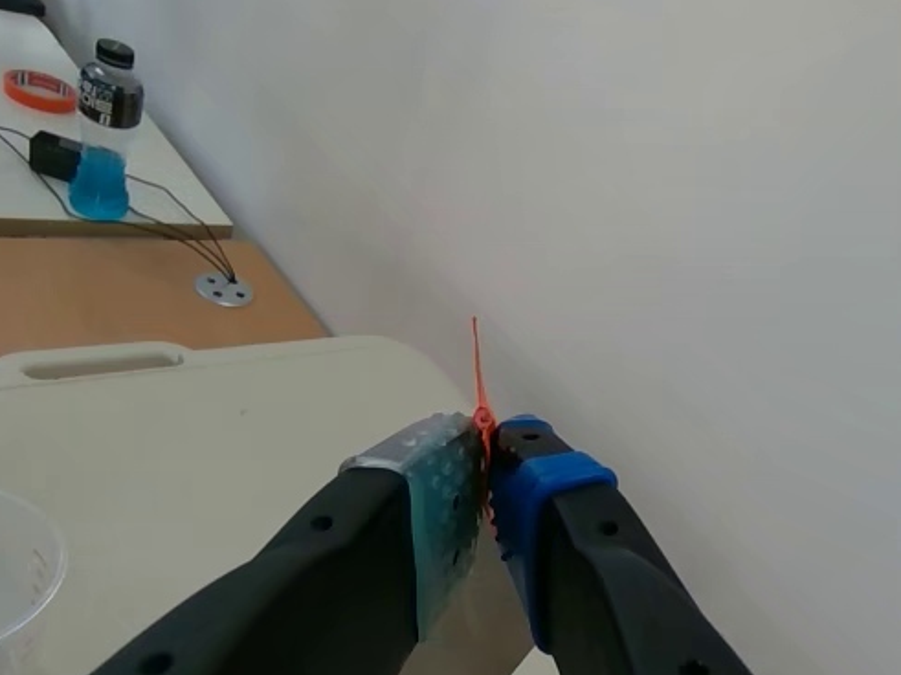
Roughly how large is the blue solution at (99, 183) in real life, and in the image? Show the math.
Actual span ≈ 9.0 cm
Edges: (99, 147), (99, 219)
Apparent span = 219 − 147 = 72 px
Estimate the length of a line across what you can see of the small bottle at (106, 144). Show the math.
Actual span ≈ 22.4 cm
Edges: (100, 219), (115, 40)
Apparent span = √((115 − 100)² + (219 − 40)²) = 180 px
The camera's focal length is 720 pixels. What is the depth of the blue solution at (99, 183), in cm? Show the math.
Distance = focal length × actual span ÷ apparent span = 720 × 9.0 ÷ 72 = 90.0 cm
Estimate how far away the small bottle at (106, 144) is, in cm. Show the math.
Distance = focal length × actual span ÷ apparent span = 720 × 22.4 ÷ 180 = 89.6 cm
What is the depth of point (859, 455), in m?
0.579
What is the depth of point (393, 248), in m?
0.886
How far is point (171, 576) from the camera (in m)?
0.419
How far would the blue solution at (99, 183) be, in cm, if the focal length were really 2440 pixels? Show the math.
Distance = focal length × actual span ÷ apparent span = 2440 × 9.0 ÷ 72 = 305.0 cm
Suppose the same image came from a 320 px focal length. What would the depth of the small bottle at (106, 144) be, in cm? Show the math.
Distance = focal length × actual span ÷ apparent span = 320 × 22.4 ÷ 180 = 39.8 cm
